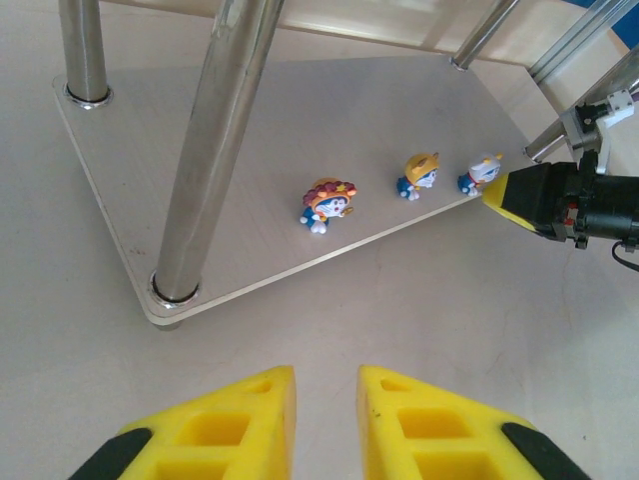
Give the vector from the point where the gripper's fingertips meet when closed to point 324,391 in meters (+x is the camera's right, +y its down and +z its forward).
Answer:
(0.002, 0.087, 0.221)

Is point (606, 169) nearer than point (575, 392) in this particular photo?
Yes

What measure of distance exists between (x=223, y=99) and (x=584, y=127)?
37.2cm

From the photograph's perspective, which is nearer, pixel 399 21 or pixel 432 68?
pixel 432 68

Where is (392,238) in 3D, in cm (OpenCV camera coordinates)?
(7.8, -0.1, 42.2)

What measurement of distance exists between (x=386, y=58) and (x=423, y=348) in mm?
334

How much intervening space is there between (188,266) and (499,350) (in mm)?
345

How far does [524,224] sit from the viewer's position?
0.385m

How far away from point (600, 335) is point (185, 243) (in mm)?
527

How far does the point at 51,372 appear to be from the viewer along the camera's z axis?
0.815ft

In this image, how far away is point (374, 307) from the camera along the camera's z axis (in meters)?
0.371

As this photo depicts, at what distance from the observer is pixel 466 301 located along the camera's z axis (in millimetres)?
422

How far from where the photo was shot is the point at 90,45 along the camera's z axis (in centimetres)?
24.1

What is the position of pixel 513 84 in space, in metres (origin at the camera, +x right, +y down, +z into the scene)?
(0.366, -0.292, 0.735)

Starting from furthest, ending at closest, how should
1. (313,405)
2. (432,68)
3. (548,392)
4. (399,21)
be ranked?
(399,21) > (432,68) > (548,392) > (313,405)

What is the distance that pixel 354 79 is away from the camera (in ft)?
1.377

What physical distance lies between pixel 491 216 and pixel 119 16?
0.495 meters

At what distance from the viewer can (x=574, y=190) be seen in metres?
0.327

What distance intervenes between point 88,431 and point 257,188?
19.4cm

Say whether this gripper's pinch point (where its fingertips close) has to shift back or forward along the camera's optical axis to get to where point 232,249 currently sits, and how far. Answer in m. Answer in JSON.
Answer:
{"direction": "forward", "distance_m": 0.175}

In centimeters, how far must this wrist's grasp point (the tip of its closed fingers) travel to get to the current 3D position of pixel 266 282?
18.7

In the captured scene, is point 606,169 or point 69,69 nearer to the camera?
point 69,69

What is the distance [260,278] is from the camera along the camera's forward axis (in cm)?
26.7

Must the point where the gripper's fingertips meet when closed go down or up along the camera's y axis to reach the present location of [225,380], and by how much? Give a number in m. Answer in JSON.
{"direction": "down", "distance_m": 0.069}

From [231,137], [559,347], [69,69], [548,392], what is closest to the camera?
[231,137]

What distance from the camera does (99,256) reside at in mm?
294

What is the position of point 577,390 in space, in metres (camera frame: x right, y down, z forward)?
(0.282, 0.165, 0.425)
